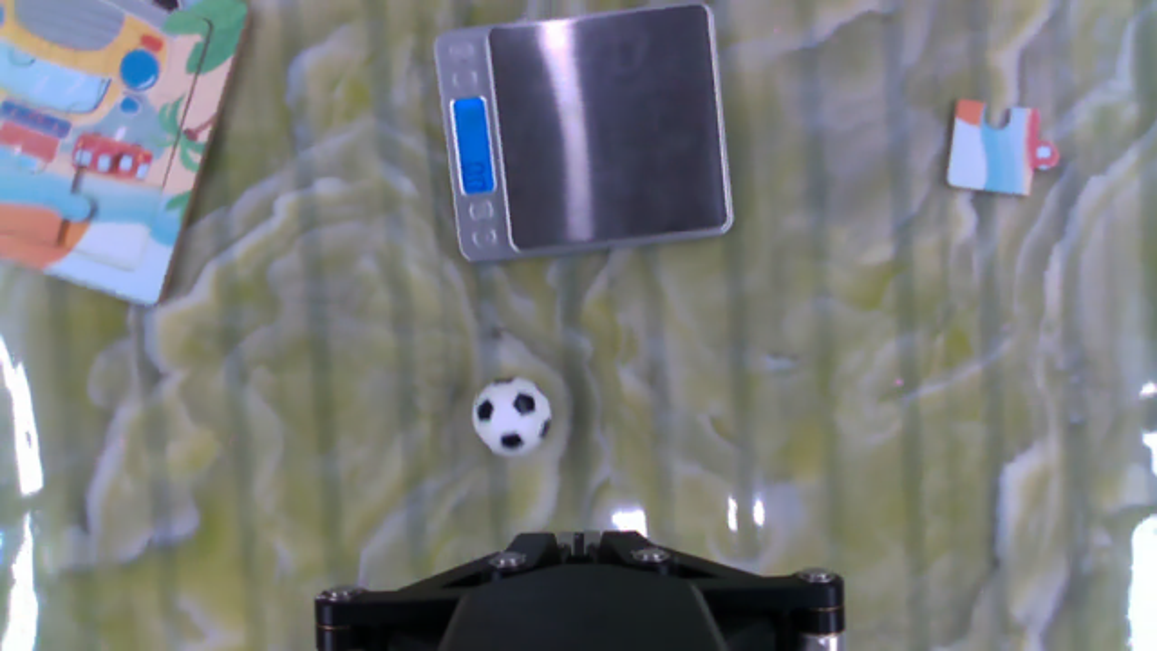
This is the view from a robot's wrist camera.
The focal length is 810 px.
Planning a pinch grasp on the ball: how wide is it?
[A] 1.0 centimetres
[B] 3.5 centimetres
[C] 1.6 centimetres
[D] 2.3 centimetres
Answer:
[B]
